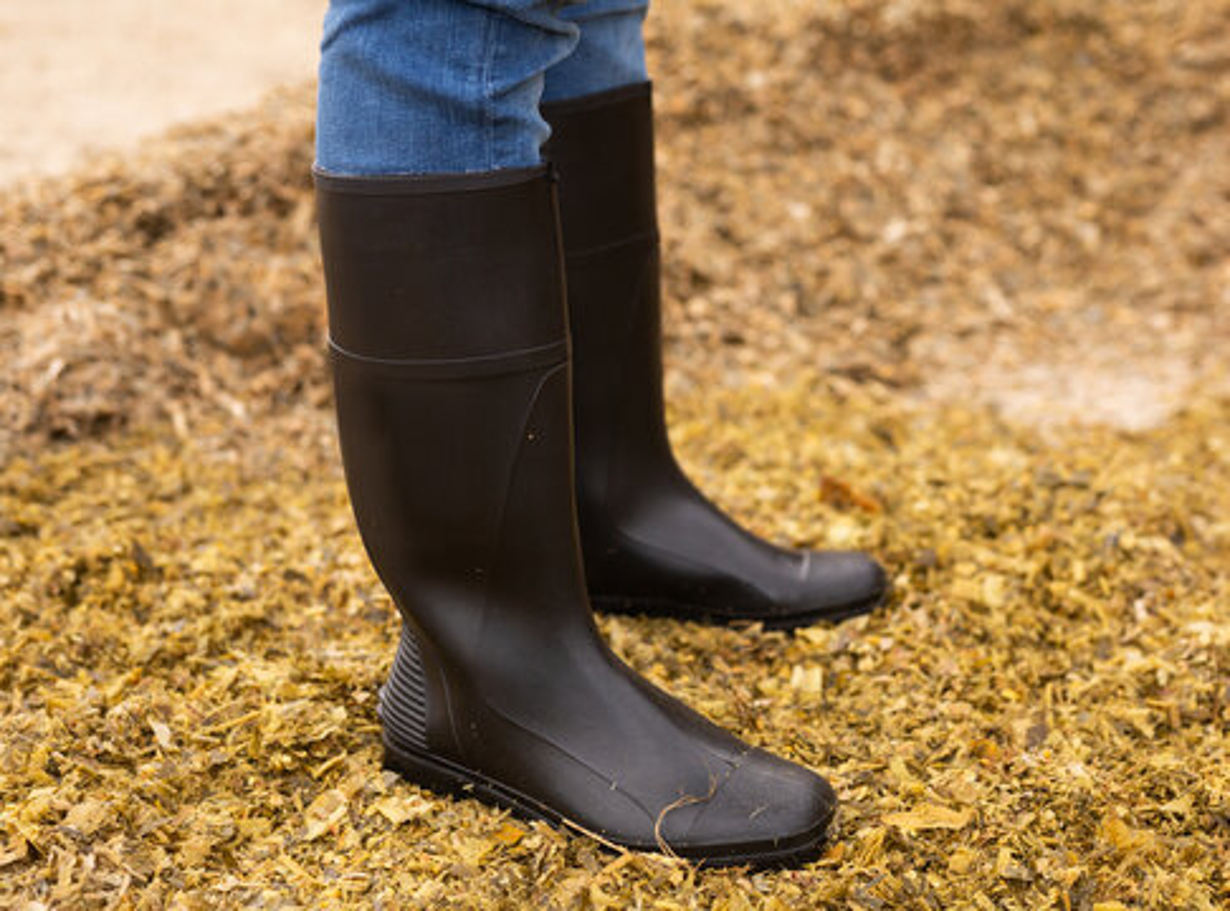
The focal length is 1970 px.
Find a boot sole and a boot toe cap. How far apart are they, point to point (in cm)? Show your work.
Boot sole: at (542, 813), depth ≈ 120.8 cm
Boot toe cap: at (757, 816), depth ≈ 117.4 cm
Gap across the image ≈ 13.0 cm
Depth gap = 120.8 − 117.4 = 3.4 cm
Distance = √(gap across the image² + depth gap²) = √(13.0² + 3.4²) = 13.4 cm
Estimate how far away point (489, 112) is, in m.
1.107
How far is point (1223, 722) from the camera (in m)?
1.357
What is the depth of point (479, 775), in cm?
123.0
